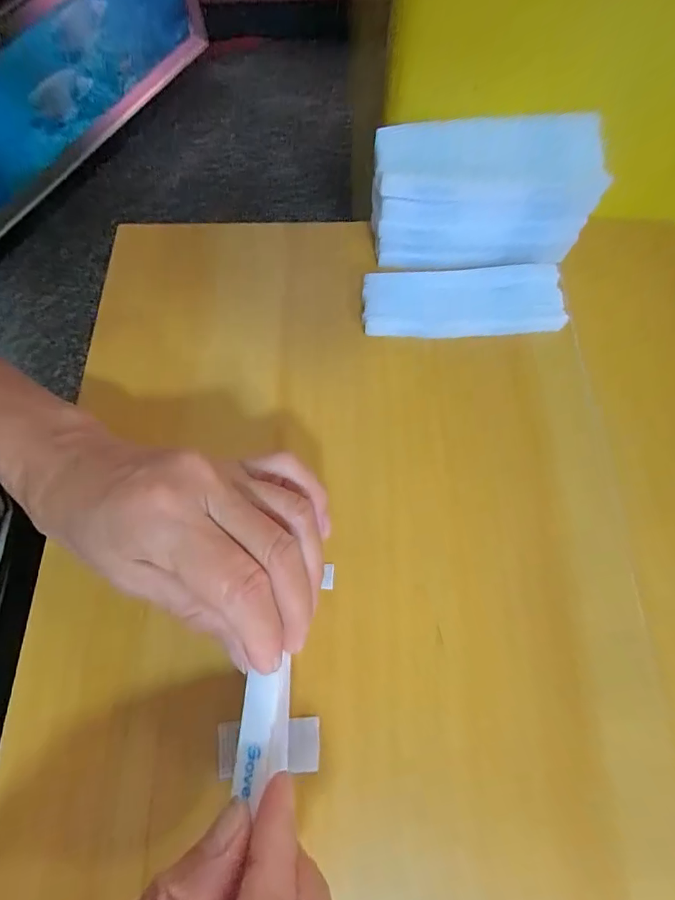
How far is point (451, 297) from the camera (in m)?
0.263
